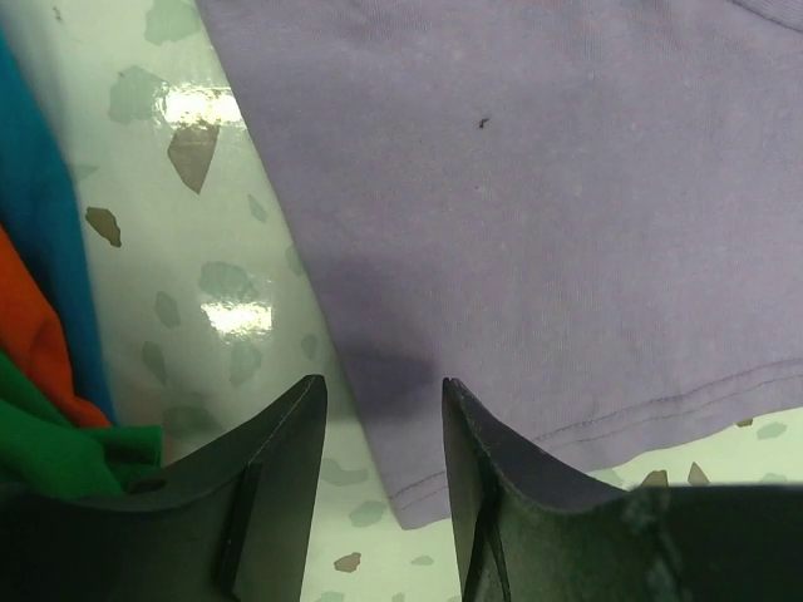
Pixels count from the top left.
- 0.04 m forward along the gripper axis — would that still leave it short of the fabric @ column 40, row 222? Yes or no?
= no
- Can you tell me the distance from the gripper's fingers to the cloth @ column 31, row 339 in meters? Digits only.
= 0.09
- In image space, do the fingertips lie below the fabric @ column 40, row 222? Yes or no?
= yes
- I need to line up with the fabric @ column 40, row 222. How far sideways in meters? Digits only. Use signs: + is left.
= +0.09
